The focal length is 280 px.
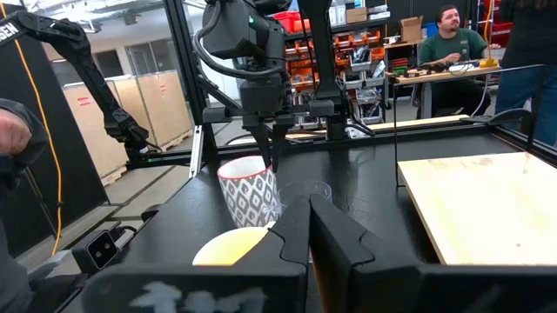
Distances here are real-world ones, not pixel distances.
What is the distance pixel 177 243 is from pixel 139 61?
11.841 ft

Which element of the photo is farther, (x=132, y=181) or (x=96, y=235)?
(x=132, y=181)

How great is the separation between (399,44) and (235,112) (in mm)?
2552

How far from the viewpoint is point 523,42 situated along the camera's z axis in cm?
119.6

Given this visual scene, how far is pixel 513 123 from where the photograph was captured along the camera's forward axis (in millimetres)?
562

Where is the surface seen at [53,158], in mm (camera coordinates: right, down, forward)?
(-1666, 4, 2087)

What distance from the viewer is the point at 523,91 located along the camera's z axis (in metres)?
1.186

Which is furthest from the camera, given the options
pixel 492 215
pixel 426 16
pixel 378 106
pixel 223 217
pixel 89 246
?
pixel 426 16

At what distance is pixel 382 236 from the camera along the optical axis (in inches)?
14.01

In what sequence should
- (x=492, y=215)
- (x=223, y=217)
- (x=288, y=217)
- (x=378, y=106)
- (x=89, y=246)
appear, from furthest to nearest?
(x=378, y=106) → (x=223, y=217) → (x=89, y=246) → (x=492, y=215) → (x=288, y=217)

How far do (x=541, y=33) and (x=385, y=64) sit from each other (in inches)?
24.57

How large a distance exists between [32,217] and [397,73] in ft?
8.372

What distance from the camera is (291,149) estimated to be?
0.680m

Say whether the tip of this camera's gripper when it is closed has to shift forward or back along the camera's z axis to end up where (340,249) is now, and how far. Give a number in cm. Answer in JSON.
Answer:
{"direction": "back", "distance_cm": 4.1}

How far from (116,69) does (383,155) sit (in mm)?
3831

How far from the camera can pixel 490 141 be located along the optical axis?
1.832 feet

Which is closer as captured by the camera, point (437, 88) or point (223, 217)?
point (223, 217)

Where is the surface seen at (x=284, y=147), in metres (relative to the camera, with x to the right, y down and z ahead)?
(0.006, -0.025, 0.688)

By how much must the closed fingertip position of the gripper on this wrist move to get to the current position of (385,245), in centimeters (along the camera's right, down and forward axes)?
(1.4, 0.2, -4.1)

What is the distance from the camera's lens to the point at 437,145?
58.3 centimetres

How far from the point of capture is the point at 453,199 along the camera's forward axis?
0.340m

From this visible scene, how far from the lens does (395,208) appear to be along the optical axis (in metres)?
0.409

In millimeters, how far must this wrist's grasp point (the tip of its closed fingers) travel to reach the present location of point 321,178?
428

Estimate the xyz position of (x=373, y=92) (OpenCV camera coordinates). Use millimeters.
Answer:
(488, -347, 1528)

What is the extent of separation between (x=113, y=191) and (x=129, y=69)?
167.1 cm

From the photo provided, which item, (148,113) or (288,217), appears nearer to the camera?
(288,217)

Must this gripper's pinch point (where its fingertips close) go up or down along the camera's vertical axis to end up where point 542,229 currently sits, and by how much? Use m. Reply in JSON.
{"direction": "down", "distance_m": 0.050}
